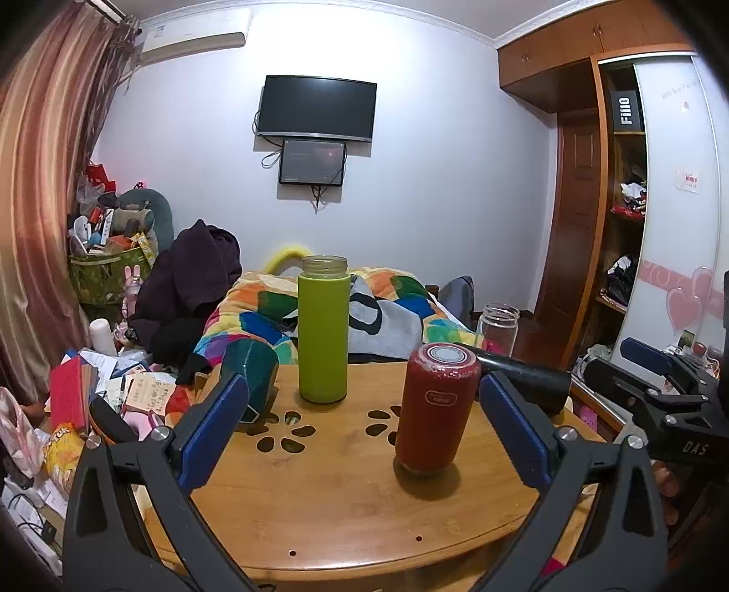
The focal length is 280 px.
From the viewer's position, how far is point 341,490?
0.208m

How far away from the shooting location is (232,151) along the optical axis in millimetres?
1506

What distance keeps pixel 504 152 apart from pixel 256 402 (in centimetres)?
243.6

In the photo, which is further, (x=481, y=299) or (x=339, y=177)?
(x=481, y=299)

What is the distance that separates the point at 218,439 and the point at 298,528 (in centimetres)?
16.3

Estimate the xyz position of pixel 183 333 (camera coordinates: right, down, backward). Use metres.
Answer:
(-0.510, 0.111, -0.662)

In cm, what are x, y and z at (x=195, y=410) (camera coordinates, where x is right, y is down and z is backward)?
(-5.7, 3.9, -7.6)

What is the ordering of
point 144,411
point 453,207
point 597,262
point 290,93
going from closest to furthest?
point 144,411 → point 597,262 → point 290,93 → point 453,207

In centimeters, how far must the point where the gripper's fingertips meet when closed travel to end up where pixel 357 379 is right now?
29.1

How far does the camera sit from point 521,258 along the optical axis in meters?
2.256

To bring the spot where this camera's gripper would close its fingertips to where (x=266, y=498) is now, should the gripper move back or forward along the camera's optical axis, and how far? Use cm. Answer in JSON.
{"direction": "forward", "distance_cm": 5.6}

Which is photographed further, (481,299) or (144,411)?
(481,299)

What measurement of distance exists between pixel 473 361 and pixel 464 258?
6.773 feet

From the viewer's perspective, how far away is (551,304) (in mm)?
2177

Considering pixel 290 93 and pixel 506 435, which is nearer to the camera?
pixel 506 435

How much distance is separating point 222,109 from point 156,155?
56.4 cm

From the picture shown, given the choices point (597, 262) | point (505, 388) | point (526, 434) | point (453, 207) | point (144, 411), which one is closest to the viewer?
point (526, 434)

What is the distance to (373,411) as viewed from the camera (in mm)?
334

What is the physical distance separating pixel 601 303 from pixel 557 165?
1478 mm

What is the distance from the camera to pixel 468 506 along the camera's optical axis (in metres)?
0.186

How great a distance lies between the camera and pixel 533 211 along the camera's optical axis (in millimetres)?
2139

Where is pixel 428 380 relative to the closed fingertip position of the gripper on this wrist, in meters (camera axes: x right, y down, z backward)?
(0.047, 0.029, -0.064)

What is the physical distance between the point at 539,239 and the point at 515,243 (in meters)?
0.326

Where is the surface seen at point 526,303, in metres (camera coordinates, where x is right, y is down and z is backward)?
(1.591, 0.100, -2.439)

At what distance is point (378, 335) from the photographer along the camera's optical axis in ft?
2.084

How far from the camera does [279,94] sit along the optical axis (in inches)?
54.92

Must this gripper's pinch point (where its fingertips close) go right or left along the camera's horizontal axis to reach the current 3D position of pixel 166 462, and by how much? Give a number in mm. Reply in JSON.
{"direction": "left", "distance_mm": 53}
